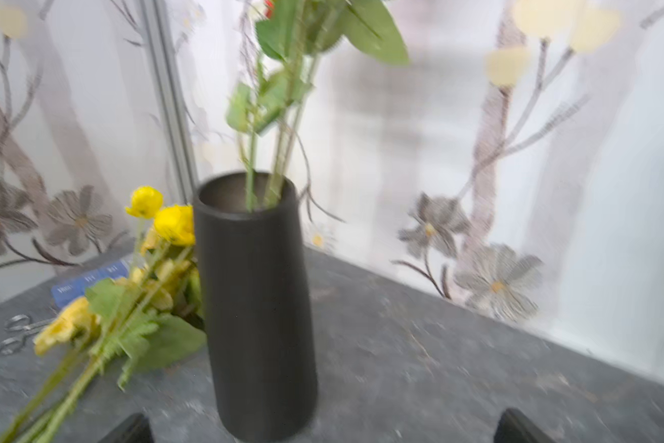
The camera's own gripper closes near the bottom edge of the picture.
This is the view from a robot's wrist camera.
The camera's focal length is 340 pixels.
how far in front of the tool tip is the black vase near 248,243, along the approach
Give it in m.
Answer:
0.125
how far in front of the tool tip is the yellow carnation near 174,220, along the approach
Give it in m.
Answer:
0.322
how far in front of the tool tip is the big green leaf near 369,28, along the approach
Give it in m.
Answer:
0.211
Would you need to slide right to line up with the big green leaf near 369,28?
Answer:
yes
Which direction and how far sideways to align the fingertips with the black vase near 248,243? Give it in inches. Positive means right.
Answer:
-1.7
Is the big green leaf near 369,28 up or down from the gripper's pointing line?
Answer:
up
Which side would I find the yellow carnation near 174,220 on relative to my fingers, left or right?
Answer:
left
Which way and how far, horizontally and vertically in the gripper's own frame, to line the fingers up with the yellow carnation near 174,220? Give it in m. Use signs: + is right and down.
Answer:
-0.179, 0.079
